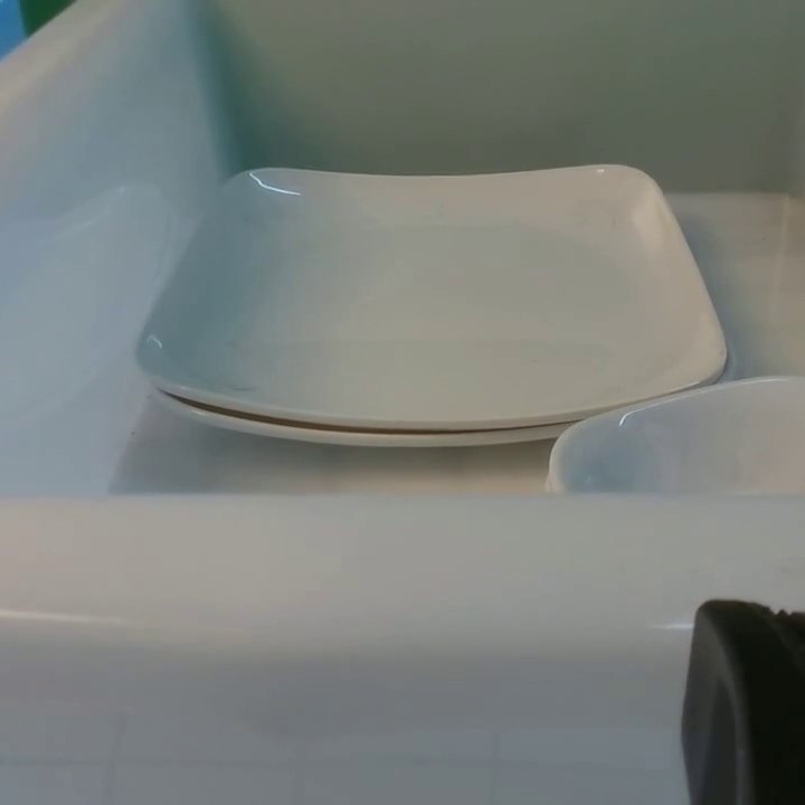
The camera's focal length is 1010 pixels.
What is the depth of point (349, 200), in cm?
55.1
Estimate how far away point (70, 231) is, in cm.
36.5
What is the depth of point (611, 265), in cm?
49.3
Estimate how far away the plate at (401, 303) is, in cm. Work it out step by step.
Real span ≈ 24.1 cm
Edge pixels: (156, 302), (708, 296)
Span in pixels = √((708 − 156)² + (302 − 296)²) = 552 px
Depth = focal length × real span ÷ span in pixels = 1010 × 24.1 ÷ 552 = 44.1 cm
